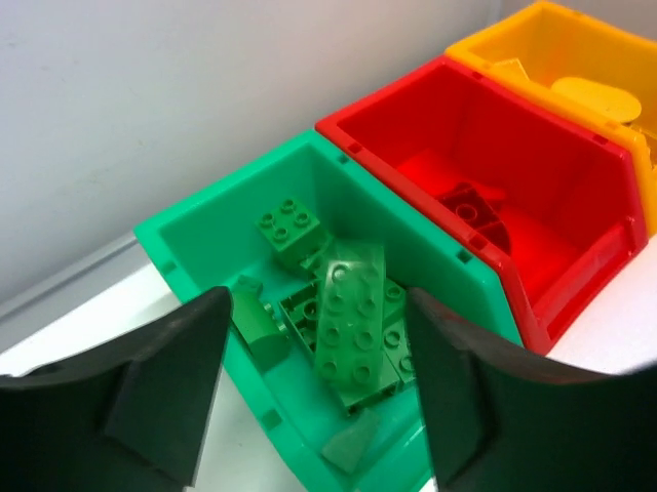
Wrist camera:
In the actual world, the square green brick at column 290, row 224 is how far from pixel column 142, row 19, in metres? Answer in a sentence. Going straight from the square green brick at column 290, row 224 to pixel column 142, row 19 covers 0.160 metres.
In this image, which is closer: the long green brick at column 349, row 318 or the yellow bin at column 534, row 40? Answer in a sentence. For the long green brick at column 349, row 318 versus the yellow bin at column 534, row 40, closer to the camera is the long green brick.
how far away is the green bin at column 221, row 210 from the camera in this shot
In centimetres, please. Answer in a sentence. In this image, the depth of the green bin at column 221, row 210 is roughly 22.7 centimetres.
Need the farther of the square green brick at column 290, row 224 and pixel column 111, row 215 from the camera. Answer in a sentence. Comparing how far the square green brick at column 290, row 224 and pixel column 111, row 215 are from the camera, the farther is pixel column 111, row 215.
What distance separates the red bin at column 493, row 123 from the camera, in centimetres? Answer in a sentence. The red bin at column 493, row 123 has a depth from the camera of 27.5 centimetres.
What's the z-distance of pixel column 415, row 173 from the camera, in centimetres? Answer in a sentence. Measured from the camera, pixel column 415, row 173 is 32.4 centimetres away.
